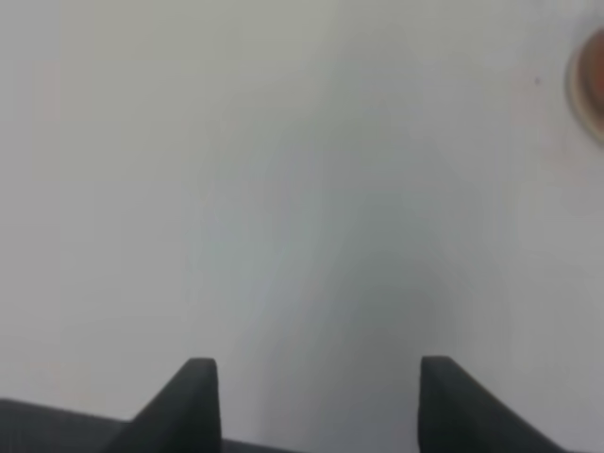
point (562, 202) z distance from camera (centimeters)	36.7
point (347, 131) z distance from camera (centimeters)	38.3
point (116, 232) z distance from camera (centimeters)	36.6
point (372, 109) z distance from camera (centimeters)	38.8
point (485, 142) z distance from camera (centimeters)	38.1
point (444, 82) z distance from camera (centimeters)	39.2
